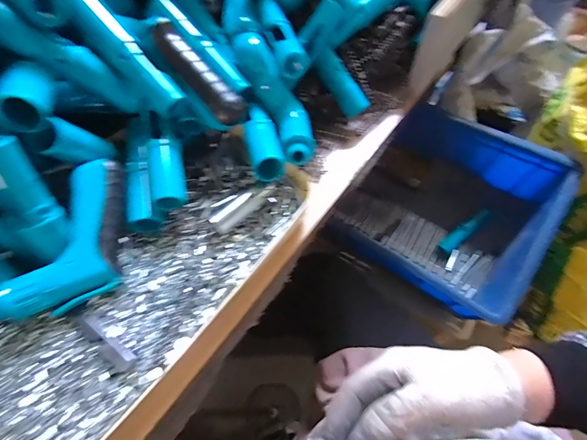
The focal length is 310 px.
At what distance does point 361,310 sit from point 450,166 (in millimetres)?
362

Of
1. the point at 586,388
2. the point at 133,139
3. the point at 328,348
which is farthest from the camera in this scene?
the point at 328,348

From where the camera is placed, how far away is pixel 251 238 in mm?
303

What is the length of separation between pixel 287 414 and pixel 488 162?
752 millimetres

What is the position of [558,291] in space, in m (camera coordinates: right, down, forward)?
(0.543, 0.148, 0.648)

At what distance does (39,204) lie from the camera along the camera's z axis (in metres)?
0.240

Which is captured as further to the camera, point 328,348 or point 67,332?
point 328,348

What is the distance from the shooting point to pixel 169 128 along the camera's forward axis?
29.6 cm

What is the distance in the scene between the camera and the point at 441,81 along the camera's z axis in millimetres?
751

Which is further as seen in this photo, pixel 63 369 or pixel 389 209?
pixel 389 209

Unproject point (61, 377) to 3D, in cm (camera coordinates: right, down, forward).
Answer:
(-17.0, 11.6, 22.8)

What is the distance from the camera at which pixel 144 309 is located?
0.851 ft

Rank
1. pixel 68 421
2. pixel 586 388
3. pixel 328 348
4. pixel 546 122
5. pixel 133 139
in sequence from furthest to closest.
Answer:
1. pixel 546 122
2. pixel 328 348
3. pixel 133 139
4. pixel 586 388
5. pixel 68 421

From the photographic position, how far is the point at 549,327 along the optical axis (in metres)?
0.738

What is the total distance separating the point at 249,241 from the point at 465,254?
497mm

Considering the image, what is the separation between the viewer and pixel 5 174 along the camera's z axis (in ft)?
0.713

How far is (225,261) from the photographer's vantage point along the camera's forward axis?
0.937 feet

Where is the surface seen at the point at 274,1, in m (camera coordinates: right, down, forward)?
(-0.022, -0.258, 0.368)

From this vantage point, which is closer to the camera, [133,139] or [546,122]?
[133,139]

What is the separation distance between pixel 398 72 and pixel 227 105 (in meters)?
0.267

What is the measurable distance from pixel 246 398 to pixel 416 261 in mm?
550

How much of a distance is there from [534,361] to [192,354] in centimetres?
27.0

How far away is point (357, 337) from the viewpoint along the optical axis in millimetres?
544
